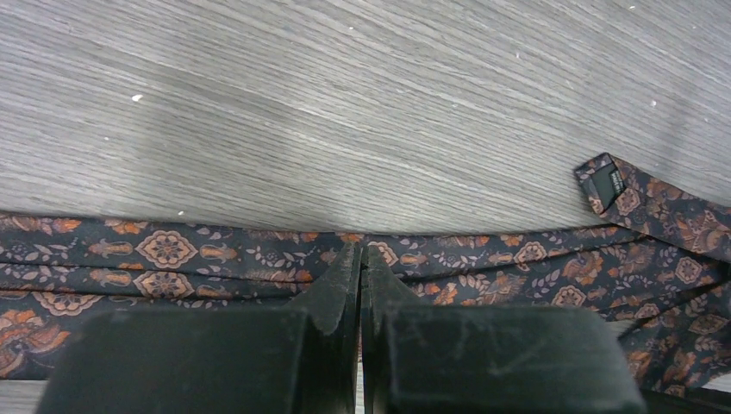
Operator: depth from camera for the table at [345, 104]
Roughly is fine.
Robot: 16cm
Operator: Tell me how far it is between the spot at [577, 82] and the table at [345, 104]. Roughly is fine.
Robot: 13cm
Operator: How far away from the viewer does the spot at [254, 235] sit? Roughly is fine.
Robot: 15cm
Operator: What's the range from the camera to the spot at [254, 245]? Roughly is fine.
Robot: 15cm
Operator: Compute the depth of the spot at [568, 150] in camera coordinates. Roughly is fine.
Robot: 20cm
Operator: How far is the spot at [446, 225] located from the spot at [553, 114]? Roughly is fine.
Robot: 8cm
